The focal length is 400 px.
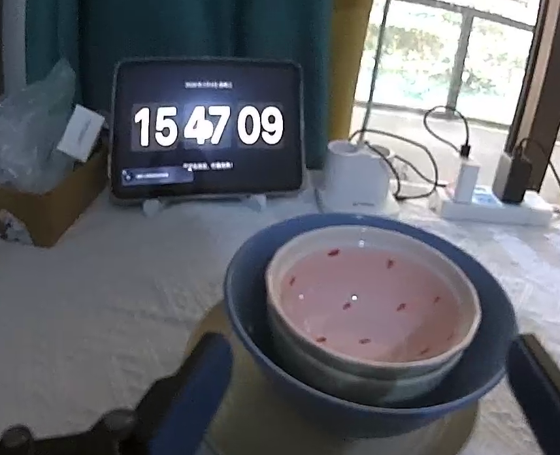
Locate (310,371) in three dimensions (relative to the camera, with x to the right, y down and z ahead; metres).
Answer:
(0.013, 0.070, 0.186)

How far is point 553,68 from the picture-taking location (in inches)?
20.63

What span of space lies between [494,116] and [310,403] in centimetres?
230.2

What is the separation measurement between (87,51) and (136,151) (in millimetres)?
222

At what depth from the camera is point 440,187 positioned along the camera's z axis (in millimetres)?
536

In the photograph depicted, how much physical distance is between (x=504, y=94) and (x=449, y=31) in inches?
19.57

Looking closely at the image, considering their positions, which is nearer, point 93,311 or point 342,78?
point 93,311

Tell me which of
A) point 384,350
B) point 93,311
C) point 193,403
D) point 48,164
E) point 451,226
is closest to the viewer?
point 193,403

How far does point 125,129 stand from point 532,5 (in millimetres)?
2278

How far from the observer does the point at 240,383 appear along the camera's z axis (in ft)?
0.82

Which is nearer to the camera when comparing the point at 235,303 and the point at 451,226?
the point at 235,303

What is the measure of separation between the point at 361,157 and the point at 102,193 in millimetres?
343

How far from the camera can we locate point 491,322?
8.09 inches

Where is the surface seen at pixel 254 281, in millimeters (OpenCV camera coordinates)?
(-15, 31, 229)

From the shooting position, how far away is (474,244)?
1.487ft

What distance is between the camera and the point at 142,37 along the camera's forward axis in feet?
1.61

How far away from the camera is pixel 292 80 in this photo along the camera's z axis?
19.87 inches

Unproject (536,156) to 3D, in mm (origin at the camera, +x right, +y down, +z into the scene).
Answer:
(455, -133, 607)

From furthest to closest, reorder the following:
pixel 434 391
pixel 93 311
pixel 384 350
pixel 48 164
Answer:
1. pixel 48 164
2. pixel 93 311
3. pixel 384 350
4. pixel 434 391

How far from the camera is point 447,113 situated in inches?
77.44

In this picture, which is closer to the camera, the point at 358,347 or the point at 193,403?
the point at 193,403

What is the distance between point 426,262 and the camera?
250 mm
